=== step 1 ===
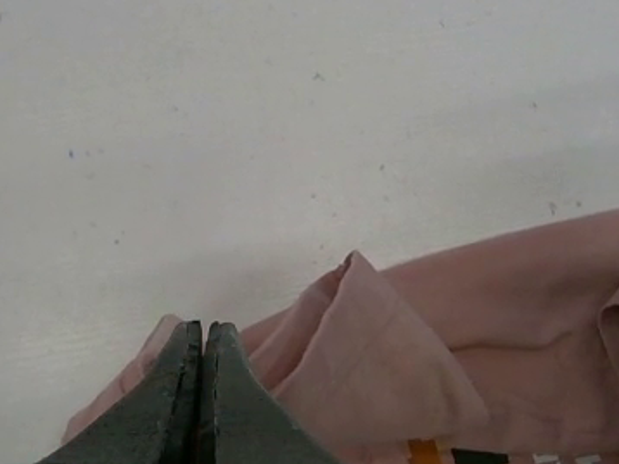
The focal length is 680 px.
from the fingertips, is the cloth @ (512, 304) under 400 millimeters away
yes
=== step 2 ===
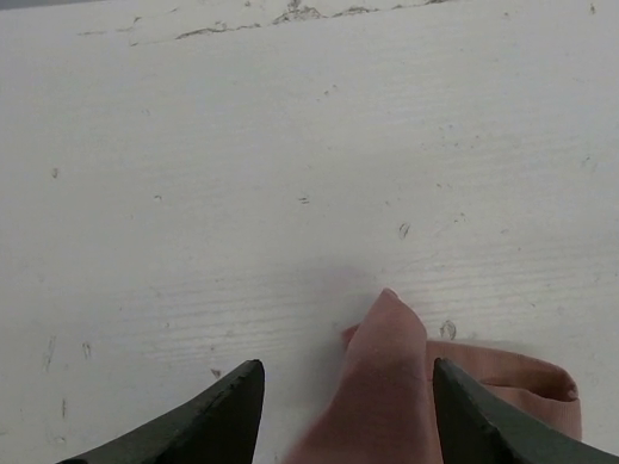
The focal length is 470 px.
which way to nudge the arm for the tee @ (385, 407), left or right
right
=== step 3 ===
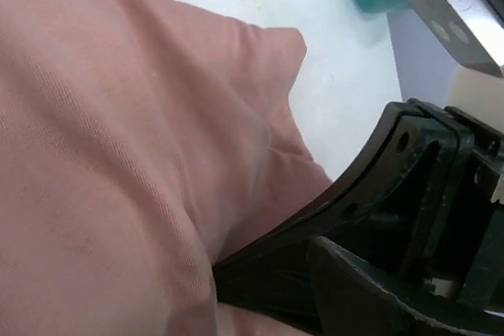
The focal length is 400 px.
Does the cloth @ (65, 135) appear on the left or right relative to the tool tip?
left
